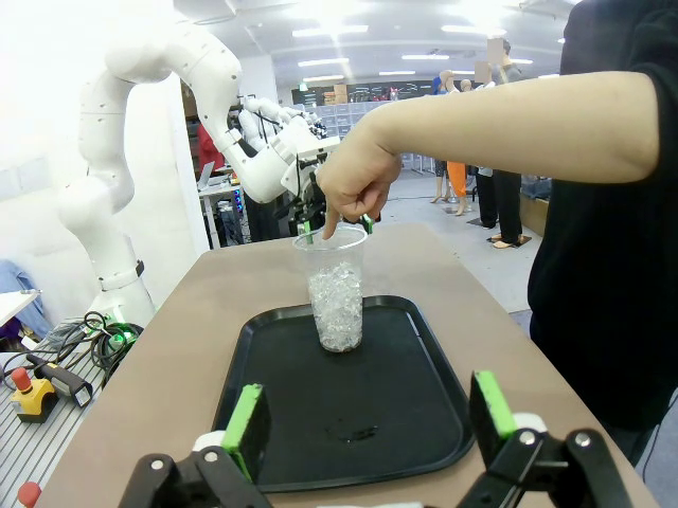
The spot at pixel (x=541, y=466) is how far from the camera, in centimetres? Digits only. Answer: 8.2
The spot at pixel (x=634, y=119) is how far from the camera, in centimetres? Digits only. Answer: 21.6
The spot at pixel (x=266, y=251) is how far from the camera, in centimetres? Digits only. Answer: 92.1
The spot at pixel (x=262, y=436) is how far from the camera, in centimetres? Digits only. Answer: 12.7
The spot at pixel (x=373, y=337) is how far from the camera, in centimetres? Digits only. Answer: 49.8
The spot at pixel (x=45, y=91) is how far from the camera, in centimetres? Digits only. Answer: 153.6
